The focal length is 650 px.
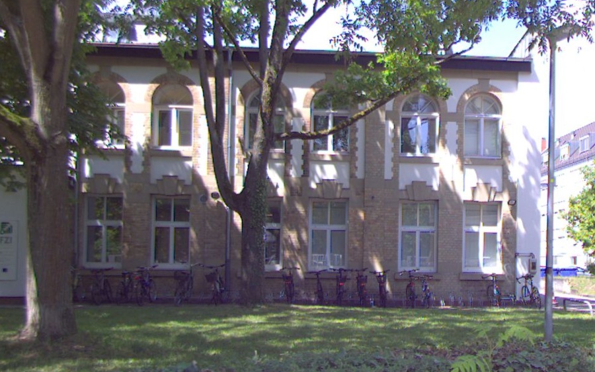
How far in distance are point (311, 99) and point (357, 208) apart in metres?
4.71

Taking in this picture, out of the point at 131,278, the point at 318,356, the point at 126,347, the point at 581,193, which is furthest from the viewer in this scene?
the point at 581,193

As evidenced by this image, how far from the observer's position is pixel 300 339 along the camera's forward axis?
356 inches

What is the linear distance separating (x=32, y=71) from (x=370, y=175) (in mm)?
13626

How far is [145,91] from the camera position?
21.9 m

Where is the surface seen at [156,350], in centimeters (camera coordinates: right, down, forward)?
(-174, 198, 837)

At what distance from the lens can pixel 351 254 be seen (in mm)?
20844

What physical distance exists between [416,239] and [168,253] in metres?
7.99

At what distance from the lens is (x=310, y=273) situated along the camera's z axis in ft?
68.5

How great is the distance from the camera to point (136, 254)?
2138cm

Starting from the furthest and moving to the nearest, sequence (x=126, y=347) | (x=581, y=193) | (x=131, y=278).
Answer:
(x=581, y=193), (x=131, y=278), (x=126, y=347)

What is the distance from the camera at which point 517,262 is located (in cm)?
2026

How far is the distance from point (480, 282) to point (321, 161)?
21.0ft

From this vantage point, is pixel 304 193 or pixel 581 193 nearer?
pixel 304 193

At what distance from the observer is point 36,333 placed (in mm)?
8285

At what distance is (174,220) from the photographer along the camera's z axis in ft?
71.1

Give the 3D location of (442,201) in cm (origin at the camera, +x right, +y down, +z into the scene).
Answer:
(470, 46, 2079)

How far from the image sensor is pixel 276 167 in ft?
70.1

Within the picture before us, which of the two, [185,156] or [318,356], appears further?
[185,156]

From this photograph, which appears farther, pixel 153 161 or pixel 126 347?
pixel 153 161

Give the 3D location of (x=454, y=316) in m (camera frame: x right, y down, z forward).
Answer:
(3.03, 2.41, 12.22)

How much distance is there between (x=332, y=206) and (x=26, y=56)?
46.3ft

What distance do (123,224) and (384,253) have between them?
8.25 m
